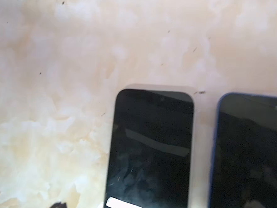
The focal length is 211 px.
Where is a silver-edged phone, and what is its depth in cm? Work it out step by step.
Position in the image: (149, 182)
Edge pixels: (106, 182), (188, 191)
Apparent size = √((188 - 106)² + (191 - 182)²) = 82 px
Actual size ≈ 7.0 cm
Distance = focal length · actual size / apparent size = 211 · 7.0 / 82 = 18.0 cm
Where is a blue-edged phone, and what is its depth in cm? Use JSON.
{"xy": [265, 166], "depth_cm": 15.6}
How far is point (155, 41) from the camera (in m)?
0.197
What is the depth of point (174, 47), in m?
0.193
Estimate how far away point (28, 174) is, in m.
0.202
